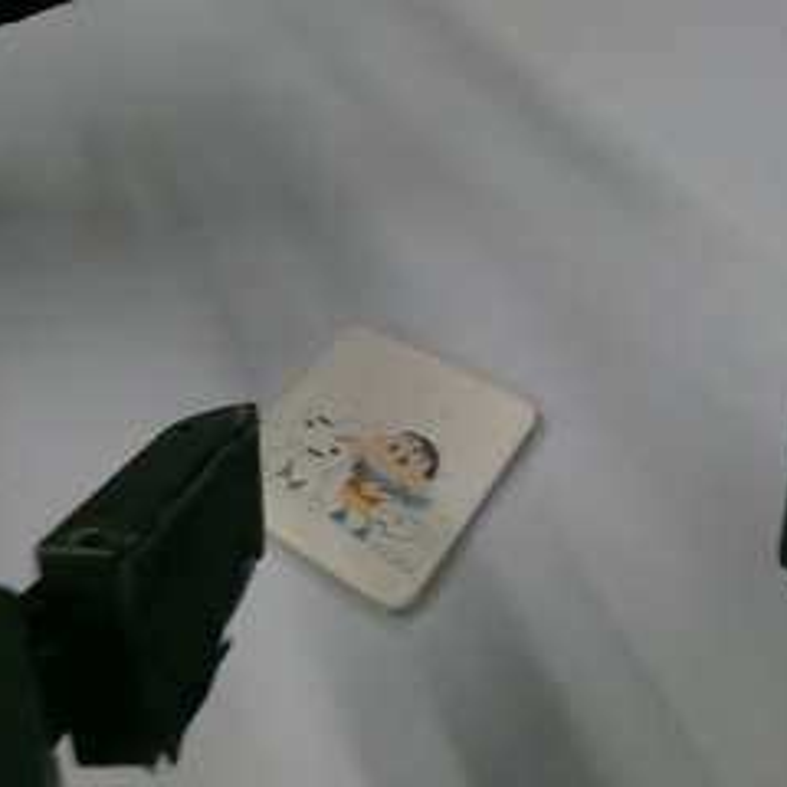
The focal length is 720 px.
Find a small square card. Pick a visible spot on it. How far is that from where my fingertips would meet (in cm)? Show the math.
Where the fingertips would meet: at (507, 434), depth: about 11.2 cm
Small square card: at (391, 434), depth: about 17.2 cm
Forward = object depth - fingertip depth = 17.2 - 11.2 = 6.0 cm
Right of the fingertips: about -2.3 cm
Down from the fingertips: about 0.3 cm
Total distance = sqrt(forward^2 + right^2 + down^2) = sqrt(6.0^2 + (-2.3)^2 + 0.3^2) = 6.4 cm
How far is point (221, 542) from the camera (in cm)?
6.8
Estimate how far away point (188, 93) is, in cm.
27.4
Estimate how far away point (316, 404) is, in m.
0.18
